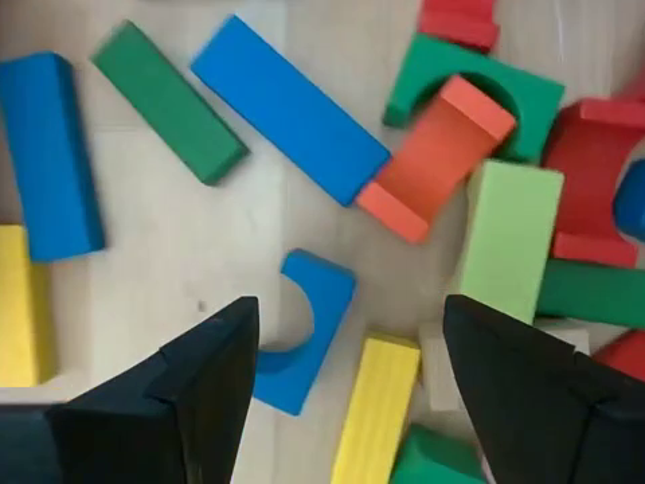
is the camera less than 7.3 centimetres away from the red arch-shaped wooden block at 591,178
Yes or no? No.
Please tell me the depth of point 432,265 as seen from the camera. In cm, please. Approx. 19.7 centimetres.
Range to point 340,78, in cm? Approx. 19.6 centimetres.
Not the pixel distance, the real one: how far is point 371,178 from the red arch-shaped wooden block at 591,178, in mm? Approx. 87 millimetres.
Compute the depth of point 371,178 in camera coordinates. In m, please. Approx. 0.180 metres.
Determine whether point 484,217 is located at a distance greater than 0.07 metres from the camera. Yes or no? Yes.
